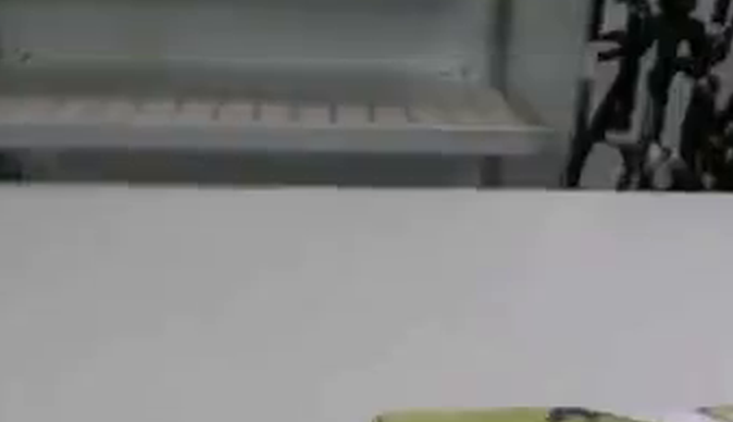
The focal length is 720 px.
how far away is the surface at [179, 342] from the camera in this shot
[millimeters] roughly 377 mm
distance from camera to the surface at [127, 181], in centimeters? roughly 140.1 cm
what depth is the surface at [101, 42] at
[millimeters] roughly 1342 mm
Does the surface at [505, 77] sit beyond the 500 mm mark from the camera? yes
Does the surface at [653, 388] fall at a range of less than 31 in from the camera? yes
